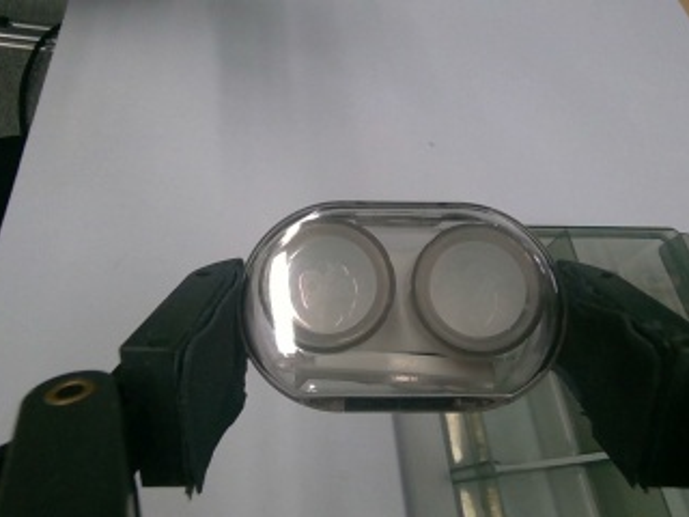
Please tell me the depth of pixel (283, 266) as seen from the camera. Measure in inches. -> 3.1 in
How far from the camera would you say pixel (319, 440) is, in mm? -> 190 mm
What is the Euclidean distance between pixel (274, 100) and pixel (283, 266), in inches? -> 8.5 in
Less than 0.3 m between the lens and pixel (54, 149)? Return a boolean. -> true
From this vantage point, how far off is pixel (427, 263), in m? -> 0.079 m
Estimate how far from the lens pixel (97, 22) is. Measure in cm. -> 27.3 cm
